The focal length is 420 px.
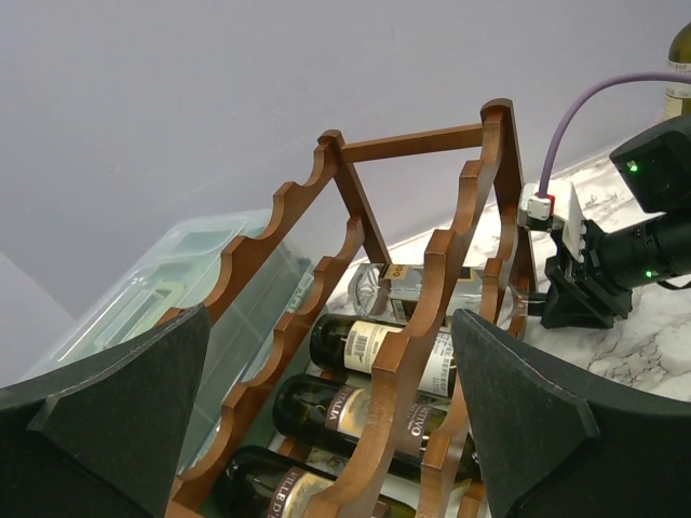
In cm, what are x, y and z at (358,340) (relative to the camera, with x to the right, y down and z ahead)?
(1.2, 8.9, 49.7)

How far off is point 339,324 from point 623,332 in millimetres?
327

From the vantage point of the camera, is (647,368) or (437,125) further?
(437,125)

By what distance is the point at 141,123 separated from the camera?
58.5cm

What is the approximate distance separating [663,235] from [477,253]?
31.6cm

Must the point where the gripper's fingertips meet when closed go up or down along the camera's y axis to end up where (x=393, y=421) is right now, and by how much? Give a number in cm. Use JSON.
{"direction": "down", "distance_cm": 6.3}

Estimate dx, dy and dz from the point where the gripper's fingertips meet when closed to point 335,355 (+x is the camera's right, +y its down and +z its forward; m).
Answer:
(-0.010, 0.091, 0.360)

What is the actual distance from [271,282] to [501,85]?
475mm

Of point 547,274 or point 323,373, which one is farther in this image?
point 323,373

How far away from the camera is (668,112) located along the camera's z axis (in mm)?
588

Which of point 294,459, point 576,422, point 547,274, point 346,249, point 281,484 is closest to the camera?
point 576,422

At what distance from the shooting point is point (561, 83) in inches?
26.88

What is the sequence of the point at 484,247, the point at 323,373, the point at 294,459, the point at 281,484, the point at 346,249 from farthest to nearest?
the point at 484,247 > the point at 346,249 > the point at 323,373 > the point at 294,459 > the point at 281,484

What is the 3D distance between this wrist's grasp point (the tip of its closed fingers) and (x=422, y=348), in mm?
116

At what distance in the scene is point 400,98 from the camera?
64.2 cm

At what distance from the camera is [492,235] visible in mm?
688

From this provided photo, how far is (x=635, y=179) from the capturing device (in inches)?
13.63

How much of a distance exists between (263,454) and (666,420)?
43.0 centimetres

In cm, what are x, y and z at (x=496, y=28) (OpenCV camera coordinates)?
(21.7, -34.7, 61.7)

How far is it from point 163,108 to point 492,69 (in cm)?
49.1

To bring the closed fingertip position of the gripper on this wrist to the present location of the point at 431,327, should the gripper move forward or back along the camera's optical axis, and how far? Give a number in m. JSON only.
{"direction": "forward", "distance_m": 0.111}

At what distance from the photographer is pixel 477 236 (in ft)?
2.29

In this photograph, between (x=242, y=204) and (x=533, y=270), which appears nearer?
(x=533, y=270)

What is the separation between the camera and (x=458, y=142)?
457 mm

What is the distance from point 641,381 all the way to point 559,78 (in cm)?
49.0

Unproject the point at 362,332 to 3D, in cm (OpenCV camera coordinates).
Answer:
(1.6, 8.1, 50.0)

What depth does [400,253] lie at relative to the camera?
744 mm
